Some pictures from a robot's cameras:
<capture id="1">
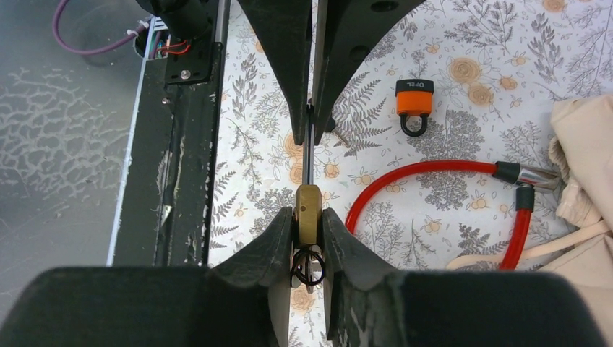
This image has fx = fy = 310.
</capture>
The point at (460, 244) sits 13.6 inches from the camera.
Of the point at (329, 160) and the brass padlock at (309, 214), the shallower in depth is the brass padlock at (309, 214).
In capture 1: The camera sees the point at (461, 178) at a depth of 14.4 inches.
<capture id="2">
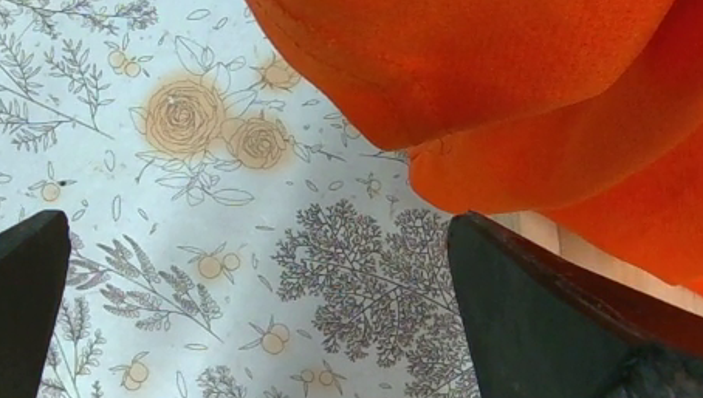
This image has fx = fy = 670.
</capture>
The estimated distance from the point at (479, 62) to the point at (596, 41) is 0.7 inches.
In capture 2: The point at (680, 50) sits 5.1 inches from the camera.
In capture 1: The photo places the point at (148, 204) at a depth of 16.1 inches.
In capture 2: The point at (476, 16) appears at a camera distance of 4.3 inches.
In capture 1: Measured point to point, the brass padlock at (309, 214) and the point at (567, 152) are 12.3 inches apart.
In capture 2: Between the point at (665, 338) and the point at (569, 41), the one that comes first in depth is the point at (665, 338).
